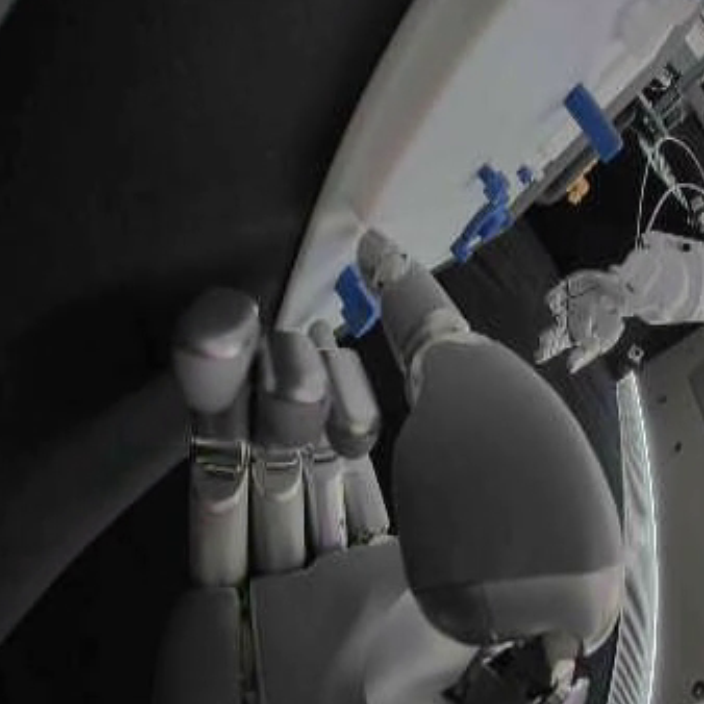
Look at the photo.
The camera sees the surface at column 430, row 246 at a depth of 22.7 centimetres.
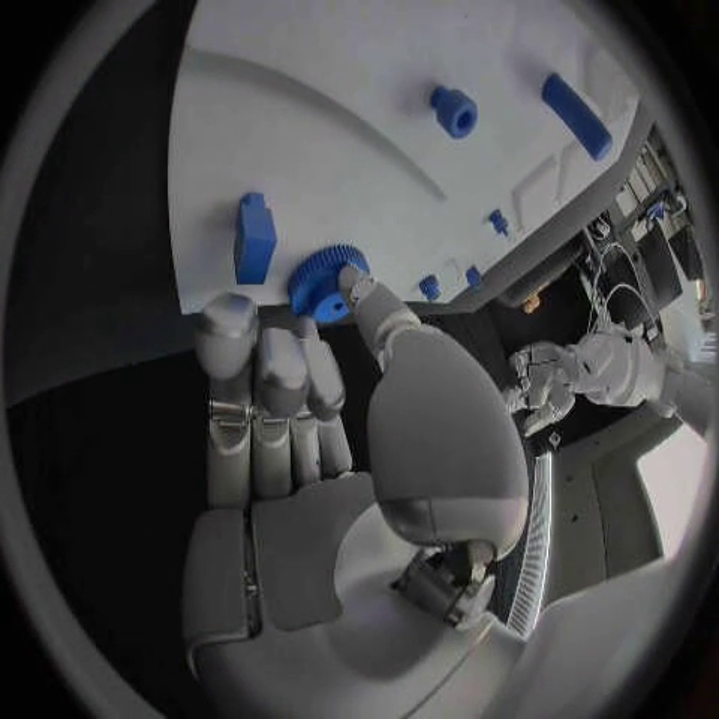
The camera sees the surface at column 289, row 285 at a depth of 12.7 centimetres.
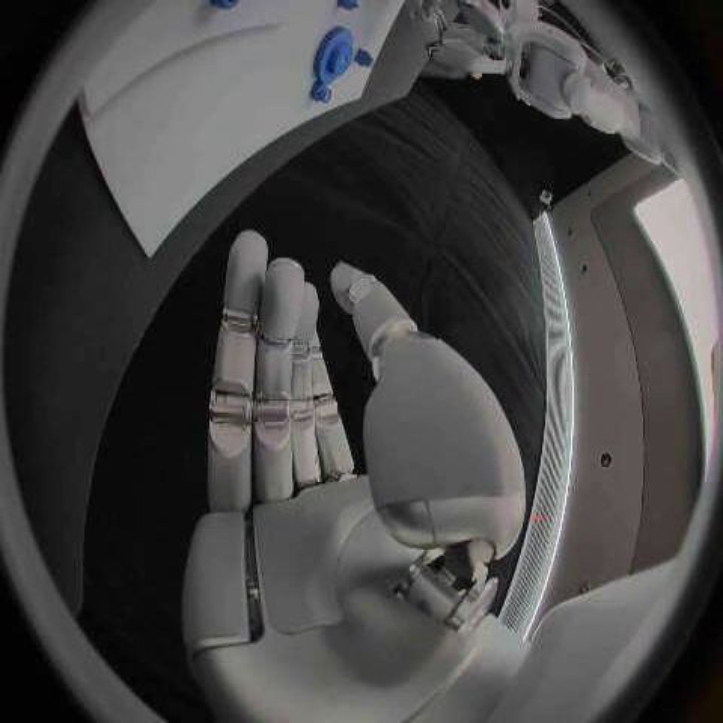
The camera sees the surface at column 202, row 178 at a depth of 11.9 centimetres.
